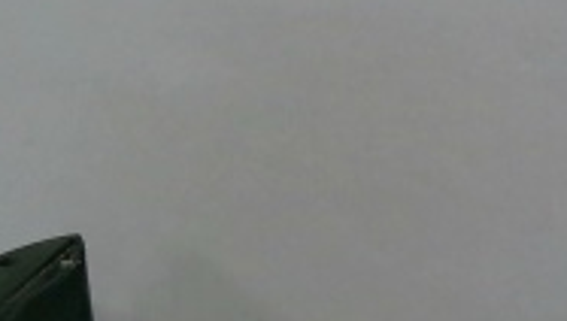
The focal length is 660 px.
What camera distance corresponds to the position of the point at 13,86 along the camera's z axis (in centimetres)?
13.2

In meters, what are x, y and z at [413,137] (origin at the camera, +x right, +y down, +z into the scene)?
(0.024, -0.004, 0.120)

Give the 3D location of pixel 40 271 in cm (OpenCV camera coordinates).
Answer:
(-2.7, 1.3, 7.6)

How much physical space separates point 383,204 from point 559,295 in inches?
1.29

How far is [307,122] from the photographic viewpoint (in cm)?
12.3

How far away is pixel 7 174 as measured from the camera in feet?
0.398

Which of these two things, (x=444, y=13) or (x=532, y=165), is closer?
(x=532, y=165)

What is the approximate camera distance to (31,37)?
13.8cm

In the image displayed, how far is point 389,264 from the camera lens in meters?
0.107

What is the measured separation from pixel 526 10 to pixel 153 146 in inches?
3.11

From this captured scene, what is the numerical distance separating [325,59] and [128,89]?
38 mm

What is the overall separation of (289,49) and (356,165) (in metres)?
0.029

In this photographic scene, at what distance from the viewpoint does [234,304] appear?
0.105 m

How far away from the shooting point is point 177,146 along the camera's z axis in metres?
0.122

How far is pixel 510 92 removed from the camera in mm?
124

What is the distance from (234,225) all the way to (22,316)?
0.156 feet

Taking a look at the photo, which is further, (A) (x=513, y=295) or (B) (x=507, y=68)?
(B) (x=507, y=68)

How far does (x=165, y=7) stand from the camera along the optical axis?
14.0 cm

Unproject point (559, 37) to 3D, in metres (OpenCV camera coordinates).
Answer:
(0.055, -0.024, 0.130)

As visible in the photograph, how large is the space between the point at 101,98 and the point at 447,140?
0.065 m

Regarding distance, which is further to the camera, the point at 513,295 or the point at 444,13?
the point at 444,13
